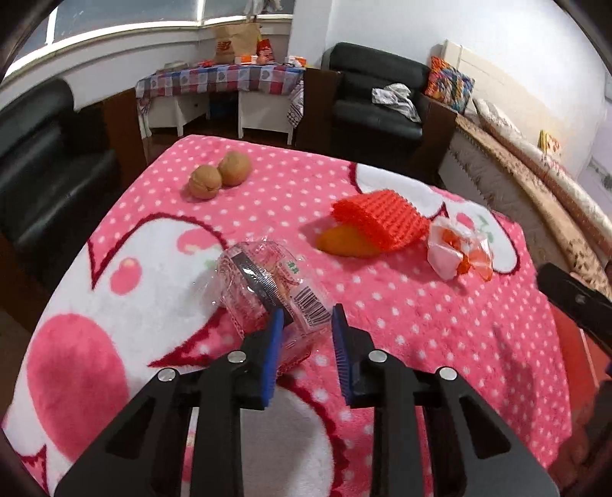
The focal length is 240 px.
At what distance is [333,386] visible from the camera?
0.117 meters

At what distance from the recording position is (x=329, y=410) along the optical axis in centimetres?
10.7

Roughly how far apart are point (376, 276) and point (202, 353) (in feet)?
0.437

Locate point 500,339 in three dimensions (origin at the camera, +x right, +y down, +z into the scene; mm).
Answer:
(173, 78, 145)

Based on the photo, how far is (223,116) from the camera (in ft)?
5.555

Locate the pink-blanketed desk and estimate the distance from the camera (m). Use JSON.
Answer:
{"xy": [421, 314], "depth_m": 0.157}

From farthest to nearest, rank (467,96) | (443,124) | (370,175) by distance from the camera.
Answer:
(467,96), (443,124), (370,175)

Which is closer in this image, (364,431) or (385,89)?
(364,431)

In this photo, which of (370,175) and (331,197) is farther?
(370,175)

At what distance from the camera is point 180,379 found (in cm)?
6.5

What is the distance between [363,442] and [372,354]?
0.070 m

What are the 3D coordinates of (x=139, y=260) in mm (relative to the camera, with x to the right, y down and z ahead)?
(-130, 7, 149)

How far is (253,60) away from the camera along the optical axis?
3.897ft

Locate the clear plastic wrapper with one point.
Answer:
(268, 283)

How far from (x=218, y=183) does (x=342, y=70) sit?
1.718 meters

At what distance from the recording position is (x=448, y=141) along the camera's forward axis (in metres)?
1.098

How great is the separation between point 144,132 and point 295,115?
1310mm

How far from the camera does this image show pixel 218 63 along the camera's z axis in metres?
1.228

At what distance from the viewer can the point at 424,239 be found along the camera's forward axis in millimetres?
212
